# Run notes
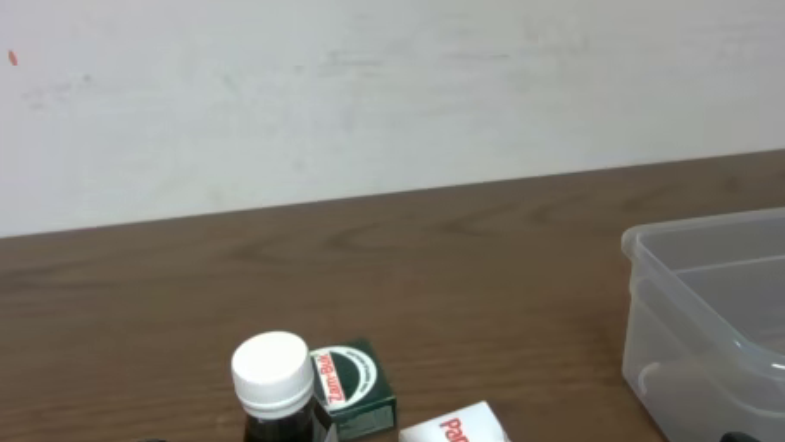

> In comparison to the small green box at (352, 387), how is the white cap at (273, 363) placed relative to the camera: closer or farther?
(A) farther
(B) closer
B
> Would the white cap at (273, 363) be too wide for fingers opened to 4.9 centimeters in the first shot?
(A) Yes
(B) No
B
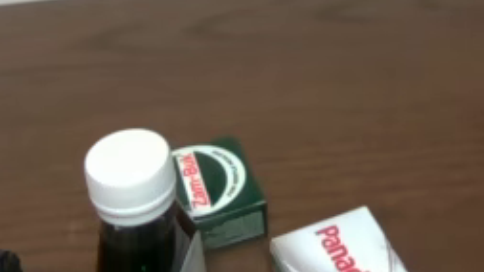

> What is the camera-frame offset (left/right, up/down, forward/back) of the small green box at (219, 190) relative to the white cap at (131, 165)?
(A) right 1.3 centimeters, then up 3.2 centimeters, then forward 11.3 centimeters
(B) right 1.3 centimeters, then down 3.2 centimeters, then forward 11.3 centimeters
B
